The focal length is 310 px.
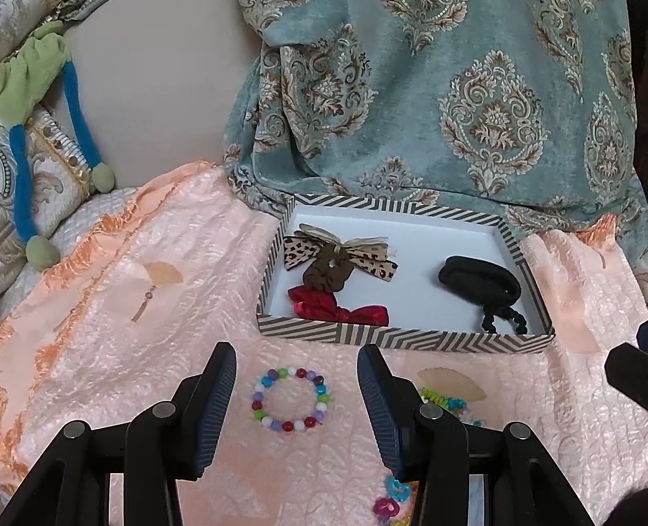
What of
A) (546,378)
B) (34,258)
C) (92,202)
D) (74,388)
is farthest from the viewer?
(92,202)

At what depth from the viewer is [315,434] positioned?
0.235 metres

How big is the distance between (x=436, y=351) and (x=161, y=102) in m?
0.668

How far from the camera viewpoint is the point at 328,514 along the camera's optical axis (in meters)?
0.183

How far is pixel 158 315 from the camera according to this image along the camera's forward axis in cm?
33.2

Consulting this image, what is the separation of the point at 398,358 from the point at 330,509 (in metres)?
0.161

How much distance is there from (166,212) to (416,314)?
0.403 metres

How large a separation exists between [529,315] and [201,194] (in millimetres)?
541

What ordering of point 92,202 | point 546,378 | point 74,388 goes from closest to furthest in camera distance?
point 74,388 < point 546,378 < point 92,202

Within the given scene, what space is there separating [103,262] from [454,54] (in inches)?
26.19

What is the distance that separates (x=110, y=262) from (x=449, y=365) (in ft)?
1.522

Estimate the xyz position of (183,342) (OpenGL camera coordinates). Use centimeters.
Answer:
(-13.4, -7.6, -27.3)

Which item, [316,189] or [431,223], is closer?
[431,223]

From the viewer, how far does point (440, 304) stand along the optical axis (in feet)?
1.152

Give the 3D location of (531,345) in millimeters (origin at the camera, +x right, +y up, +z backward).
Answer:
(232, -87, -284)

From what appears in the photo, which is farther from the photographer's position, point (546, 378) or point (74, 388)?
point (546, 378)

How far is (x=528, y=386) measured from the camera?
0.265 meters

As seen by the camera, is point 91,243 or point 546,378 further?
point 91,243

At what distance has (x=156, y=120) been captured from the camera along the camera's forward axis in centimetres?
56.0

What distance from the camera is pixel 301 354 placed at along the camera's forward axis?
0.974ft

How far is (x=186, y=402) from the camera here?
2.95 inches

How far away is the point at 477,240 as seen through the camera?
44.6 centimetres

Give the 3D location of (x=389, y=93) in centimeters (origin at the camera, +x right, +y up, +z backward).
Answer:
(11.3, 27.8, -45.5)
